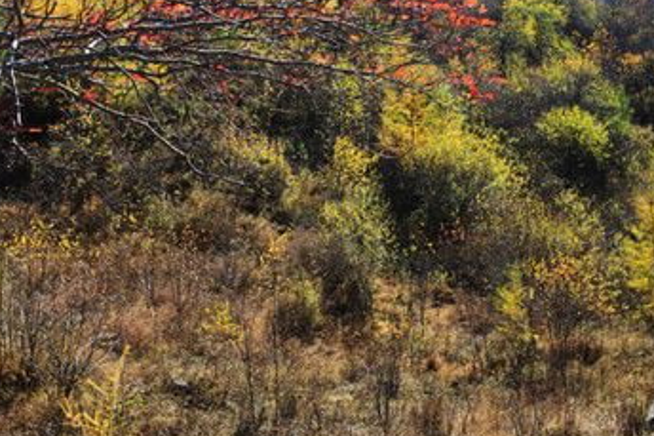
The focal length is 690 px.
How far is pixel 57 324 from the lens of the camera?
25.0 feet

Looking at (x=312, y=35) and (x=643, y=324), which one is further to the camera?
(x=643, y=324)

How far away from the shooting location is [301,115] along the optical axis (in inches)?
634

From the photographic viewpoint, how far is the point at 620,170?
855 inches

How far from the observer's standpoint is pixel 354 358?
362 inches

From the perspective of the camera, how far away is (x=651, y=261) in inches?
447

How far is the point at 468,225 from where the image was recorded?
14918mm

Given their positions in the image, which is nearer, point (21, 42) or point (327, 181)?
point (21, 42)

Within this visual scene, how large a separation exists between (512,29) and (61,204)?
19.0 m

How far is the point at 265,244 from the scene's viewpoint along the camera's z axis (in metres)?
12.2

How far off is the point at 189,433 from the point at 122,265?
422cm

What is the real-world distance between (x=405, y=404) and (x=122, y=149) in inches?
289

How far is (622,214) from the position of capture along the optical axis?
18.5 meters

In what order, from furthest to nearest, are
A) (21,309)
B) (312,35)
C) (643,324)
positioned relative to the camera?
(643,324) > (21,309) > (312,35)

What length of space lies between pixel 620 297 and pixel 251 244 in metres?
6.75

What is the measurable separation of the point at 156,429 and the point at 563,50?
2370 cm

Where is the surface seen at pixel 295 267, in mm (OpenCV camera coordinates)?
(-483, 778, 11253)

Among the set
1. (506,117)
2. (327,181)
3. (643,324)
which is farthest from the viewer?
(506,117)

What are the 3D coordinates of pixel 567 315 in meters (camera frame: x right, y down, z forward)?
(3.66, 1.47, 10.40)

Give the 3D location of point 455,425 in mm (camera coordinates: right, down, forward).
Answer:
(1381, 2206, 7483)

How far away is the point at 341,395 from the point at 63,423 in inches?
125

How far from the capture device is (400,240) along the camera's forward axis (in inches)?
571

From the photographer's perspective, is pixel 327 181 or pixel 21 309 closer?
pixel 21 309
